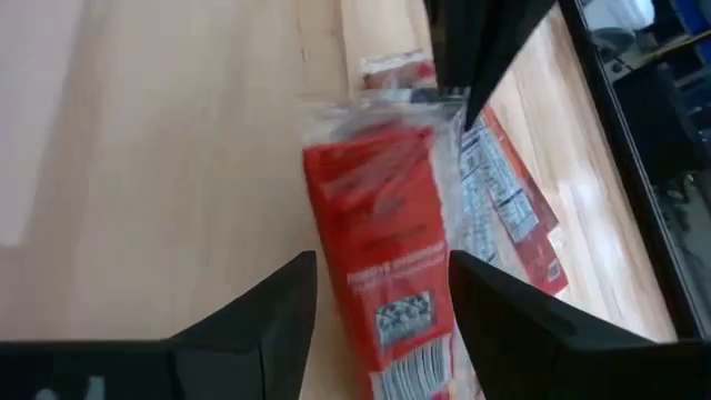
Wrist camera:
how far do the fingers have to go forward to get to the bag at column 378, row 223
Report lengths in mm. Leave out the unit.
13

